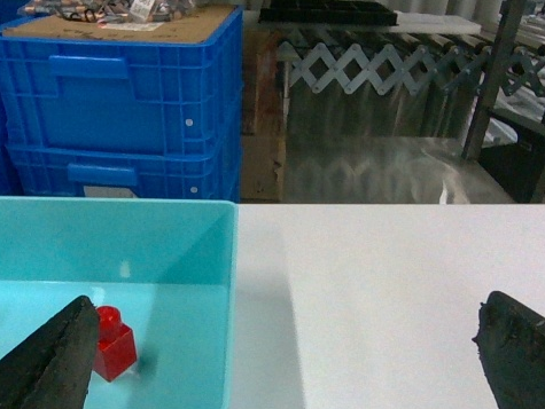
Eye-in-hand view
What's farther from the viewpoint: the surface at (80, 127) or the surface at (226, 151)? Tell me briefly. The surface at (226, 151), by depth.
Tell me the depth offset from the surface at (257, 81) to the surface at (501, 32). Roughly is fine. Tell me briefly. Approximately 0.23 m.
Who's closer to the camera, the surface at (201, 251) or the surface at (298, 46)? Answer in a sentence. It's the surface at (201, 251).
Find the distance between the surface at (80, 127) and the surface at (226, 151). Roughly is fine. Answer in a sentence. That's roughly 0.25 m.
Need depth of the surface at (282, 274) from the camera. Roughly is fine. Tell me briefly. Roughly 0.52 m.
Distance of the surface at (201, 251) relative to the surface at (257, 81)? Roughly is fine. Answer in a sentence. It's about 0.66 m.
